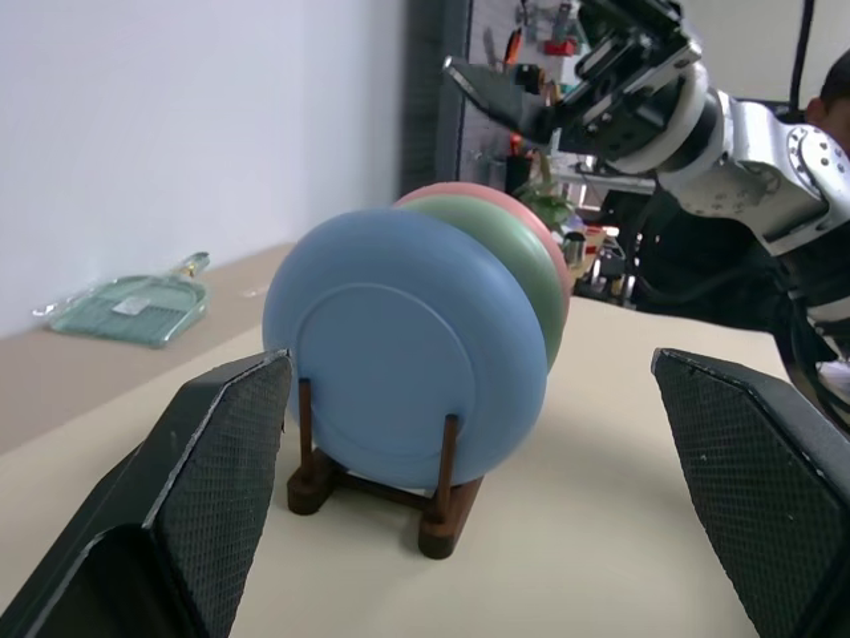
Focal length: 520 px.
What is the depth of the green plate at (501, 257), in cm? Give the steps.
Real span ≈ 13.1 cm
Edges: (443, 195), (564, 325)
Span in pixels = sqrt((564 - 443)^2 + (325 - 195)^2) = 178 px
Depth = focal length * real span / span in pixels = 520 * 13.1 / 178 = 38.3 cm
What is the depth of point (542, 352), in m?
0.306
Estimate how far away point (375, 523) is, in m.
0.339
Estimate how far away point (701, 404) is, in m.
0.084
